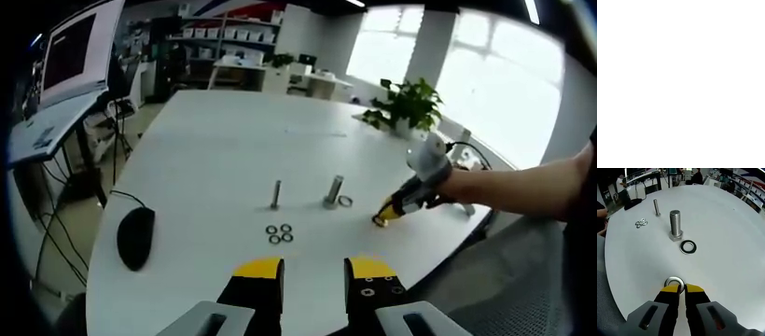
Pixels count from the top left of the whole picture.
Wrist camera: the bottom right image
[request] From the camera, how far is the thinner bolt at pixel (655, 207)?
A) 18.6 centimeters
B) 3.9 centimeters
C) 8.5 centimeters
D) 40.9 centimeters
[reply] A)
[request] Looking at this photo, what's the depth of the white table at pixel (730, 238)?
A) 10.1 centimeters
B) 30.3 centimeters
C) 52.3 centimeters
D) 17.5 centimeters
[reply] D)
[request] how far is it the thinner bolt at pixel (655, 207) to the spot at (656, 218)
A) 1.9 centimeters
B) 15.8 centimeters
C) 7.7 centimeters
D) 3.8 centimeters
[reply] D)
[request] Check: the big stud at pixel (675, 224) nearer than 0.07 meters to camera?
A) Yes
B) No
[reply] B)
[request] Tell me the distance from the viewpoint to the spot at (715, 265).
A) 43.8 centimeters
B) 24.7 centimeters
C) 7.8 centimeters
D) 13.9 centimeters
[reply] D)
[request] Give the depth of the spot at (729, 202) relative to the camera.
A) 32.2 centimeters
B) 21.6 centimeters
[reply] A)
